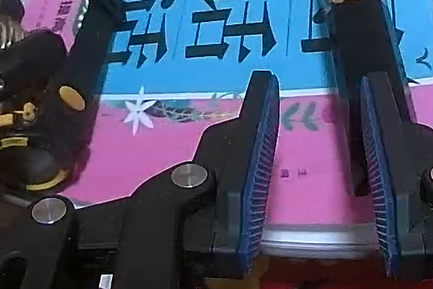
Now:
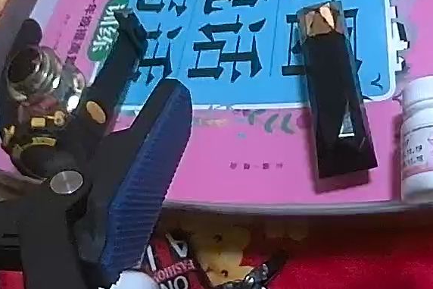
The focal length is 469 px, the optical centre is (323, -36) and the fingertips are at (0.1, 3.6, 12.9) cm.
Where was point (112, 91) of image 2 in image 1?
[90, 76]
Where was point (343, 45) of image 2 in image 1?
[379, 11]
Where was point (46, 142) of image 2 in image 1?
[18, 143]
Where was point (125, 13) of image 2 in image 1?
out of view
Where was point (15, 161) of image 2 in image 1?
out of view
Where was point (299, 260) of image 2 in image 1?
out of view
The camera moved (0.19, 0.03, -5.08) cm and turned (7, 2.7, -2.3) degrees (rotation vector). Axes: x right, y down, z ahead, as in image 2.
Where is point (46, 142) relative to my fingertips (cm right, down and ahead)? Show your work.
In image 1: (18, 143)
Lens distortion: too large to triangulate
Depth ≈ 17.2 cm
Right of the camera ≈ -12.4 cm
Down from the camera ≈ 8.0 cm
From the fingertips = (right, down, depth) − fingertips = (-12.4, 8.0, 17.2) − (0.1, 3.6, 12.9) = (-12.5, 4.4, 4.3) cm
Between the fingers? no
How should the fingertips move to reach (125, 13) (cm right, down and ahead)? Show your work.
In image 1: out of view, so can't triangulate
Depth ≈ 24.2 cm
Right of the camera ≈ -11.0 cm
Down from the camera ≈ 2.7 cm
From the fingertips = (right, down, depth) − fingertips = (-11.0, 2.7, 24.2) − (0.1, 3.6, 12.9) = (-11.1, -0.9, 11.3) cm
Between the fingers? no
